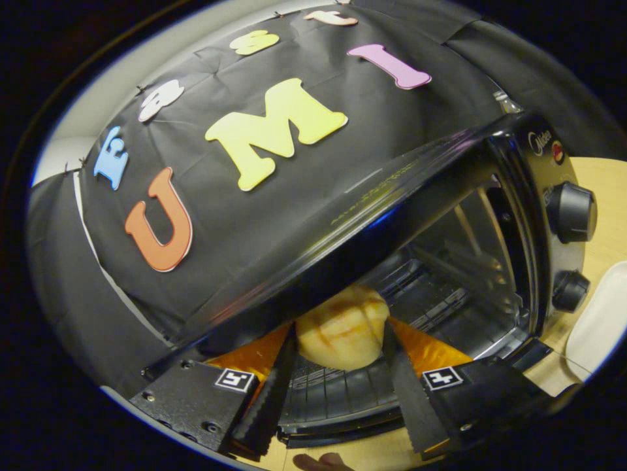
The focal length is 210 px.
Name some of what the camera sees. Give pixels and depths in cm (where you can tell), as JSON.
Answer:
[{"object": "golden round bread bun", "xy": [343, 327], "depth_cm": 12.0}, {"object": "open oven", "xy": [503, 261]}, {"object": "white shallow dish", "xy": [605, 317]}]

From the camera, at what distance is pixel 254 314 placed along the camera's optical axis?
0.078m

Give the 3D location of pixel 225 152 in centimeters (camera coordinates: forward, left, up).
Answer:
(50.9, 25.2, 26.1)

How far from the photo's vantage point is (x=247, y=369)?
0.078 meters

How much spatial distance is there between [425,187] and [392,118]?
53.3cm

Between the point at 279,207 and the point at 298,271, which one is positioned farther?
the point at 279,207

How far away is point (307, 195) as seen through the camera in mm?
503

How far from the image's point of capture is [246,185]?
51.5 centimetres

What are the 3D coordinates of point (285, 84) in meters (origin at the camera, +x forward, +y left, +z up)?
(0.466, 0.100, 0.509)

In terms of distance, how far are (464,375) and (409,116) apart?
61.8 cm

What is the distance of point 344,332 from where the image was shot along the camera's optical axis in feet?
0.387

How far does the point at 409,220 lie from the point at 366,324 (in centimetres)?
8.9

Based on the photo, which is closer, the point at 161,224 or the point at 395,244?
the point at 395,244

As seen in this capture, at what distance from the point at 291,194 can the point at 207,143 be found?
1.076ft

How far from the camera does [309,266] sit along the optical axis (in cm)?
7.3

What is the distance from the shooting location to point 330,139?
0.478m

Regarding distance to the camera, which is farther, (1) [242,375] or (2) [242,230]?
(2) [242,230]

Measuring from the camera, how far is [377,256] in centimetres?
7.3
